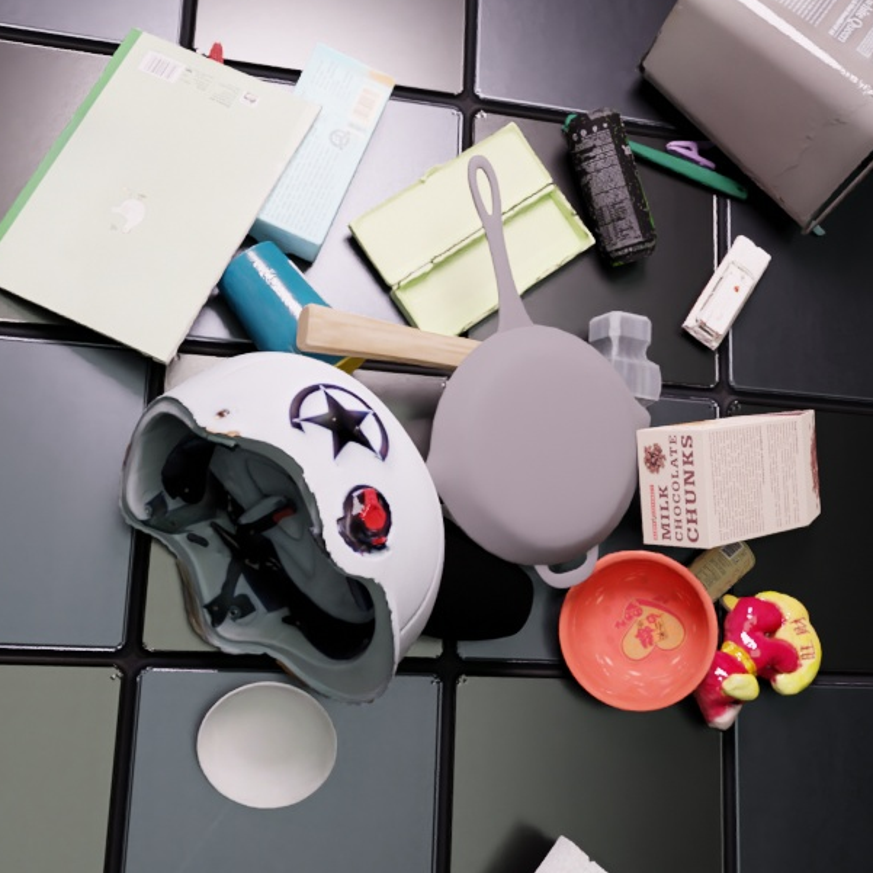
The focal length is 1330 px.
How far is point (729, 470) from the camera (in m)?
1.115
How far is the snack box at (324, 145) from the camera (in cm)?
112.7
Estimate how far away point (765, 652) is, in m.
1.110
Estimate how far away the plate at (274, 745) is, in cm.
101.5
